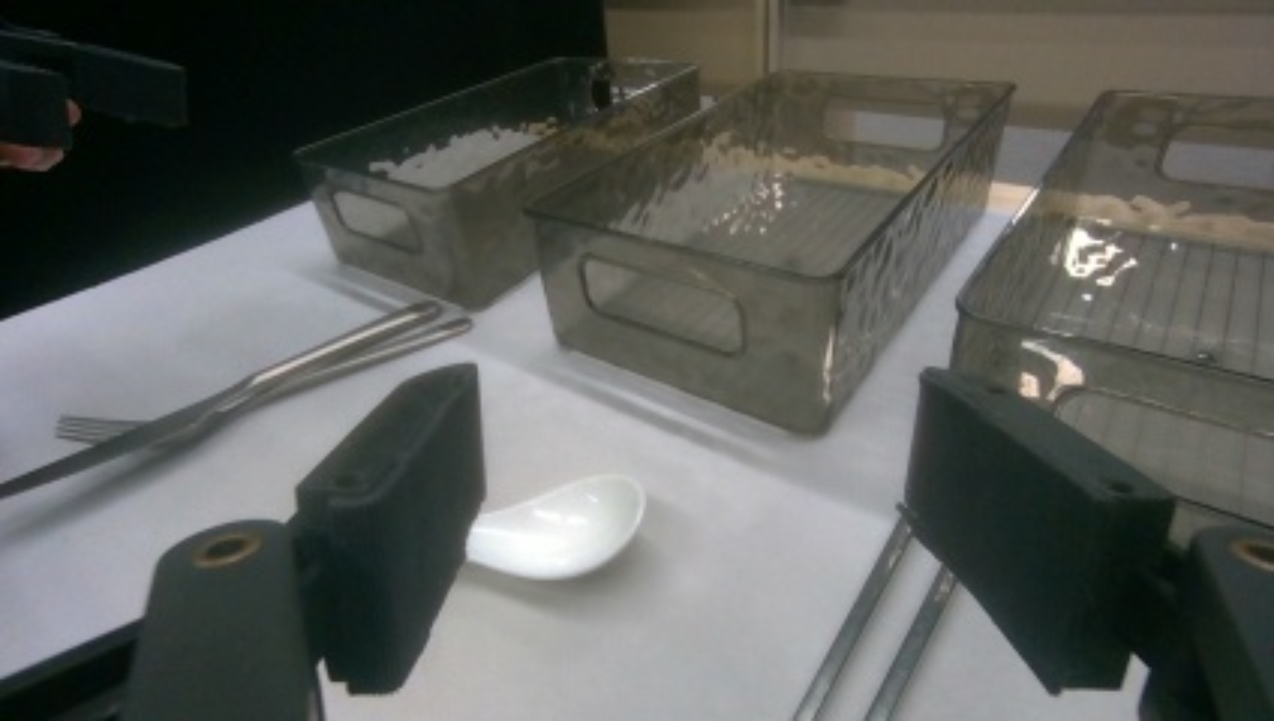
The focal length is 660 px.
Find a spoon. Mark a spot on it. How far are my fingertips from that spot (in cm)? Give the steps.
Where the fingertips would meet: pixel (687, 399), depth ≈ 11.2 cm
Spoon: pixel (545, 539), depth ≈ 23.1 cm
Forward = object depth − fingertip depth = 23.1 − 11.2 = 11.9 cm
Right of the fingertips ≈ -4.1 cm
Down from the fingertips ≈ 5.7 cm
Straight-line distance = √(forward² + right² + down²) = √(11.9² + (-4.1)² + 5.7²) = 13.8 cm
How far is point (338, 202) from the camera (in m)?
0.399
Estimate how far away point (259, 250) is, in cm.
47.9
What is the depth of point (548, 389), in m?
0.315
